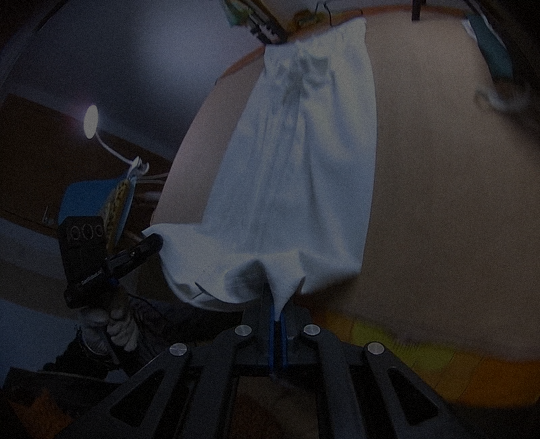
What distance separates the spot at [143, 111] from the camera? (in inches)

Roughly 37.6 in.

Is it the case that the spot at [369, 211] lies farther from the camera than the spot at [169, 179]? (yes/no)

No.

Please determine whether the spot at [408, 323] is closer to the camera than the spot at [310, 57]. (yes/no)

Yes.

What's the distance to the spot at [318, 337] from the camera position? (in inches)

Roughly 2.9 in.

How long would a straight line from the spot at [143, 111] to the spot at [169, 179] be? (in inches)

Roughly 36.9 in.

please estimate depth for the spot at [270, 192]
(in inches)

Roughly 7.9 in.

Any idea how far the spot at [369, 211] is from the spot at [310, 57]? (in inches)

Roughly 9.7 in.

